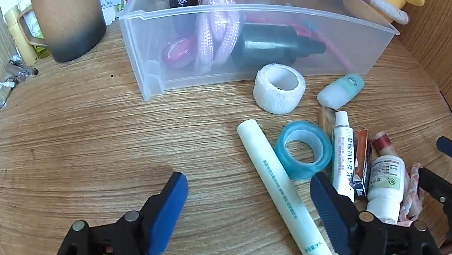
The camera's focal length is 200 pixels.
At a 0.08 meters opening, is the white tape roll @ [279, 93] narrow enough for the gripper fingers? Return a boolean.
true

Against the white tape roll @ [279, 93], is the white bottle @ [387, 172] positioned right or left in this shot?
right

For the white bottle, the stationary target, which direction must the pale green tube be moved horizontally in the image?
right

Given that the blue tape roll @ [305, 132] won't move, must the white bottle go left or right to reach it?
left

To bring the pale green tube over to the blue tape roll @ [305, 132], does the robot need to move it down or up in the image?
up

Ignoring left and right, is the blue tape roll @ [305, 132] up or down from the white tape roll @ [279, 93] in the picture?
down

